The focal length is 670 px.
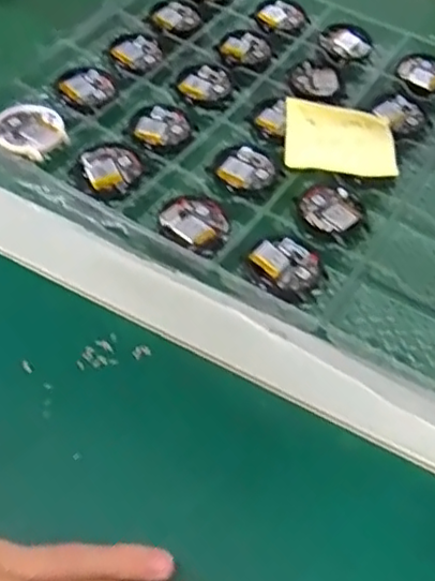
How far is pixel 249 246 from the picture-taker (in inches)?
15.89

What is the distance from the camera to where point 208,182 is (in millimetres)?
449

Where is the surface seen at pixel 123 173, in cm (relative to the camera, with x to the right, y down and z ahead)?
(-6.1, -7.7, 43.6)

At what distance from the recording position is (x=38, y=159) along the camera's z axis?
44.2 cm

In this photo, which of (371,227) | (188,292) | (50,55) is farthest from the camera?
(50,55)

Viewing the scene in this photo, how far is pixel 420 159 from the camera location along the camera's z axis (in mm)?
462

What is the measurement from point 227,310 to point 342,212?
111mm

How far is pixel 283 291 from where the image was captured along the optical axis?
389 mm

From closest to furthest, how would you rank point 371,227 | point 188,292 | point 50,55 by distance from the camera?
1. point 188,292
2. point 371,227
3. point 50,55

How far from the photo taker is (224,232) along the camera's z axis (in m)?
0.411

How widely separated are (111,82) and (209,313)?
221 mm

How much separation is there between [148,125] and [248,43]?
0.131 metres

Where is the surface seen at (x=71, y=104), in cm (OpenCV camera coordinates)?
(-10.6, -13.5, 48.1)

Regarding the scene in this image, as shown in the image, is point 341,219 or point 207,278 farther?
point 341,219

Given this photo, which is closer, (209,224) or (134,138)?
(209,224)

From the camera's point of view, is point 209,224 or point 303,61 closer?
point 209,224

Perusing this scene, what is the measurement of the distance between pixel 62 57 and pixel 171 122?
0.110m

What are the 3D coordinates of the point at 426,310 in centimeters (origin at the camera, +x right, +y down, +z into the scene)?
(12.5, 1.1, 39.9)

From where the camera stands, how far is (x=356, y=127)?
0.466 m

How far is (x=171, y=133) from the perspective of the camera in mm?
467

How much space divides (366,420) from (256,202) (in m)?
0.156

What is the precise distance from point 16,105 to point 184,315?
0.671 feet

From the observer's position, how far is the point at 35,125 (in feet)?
1.508
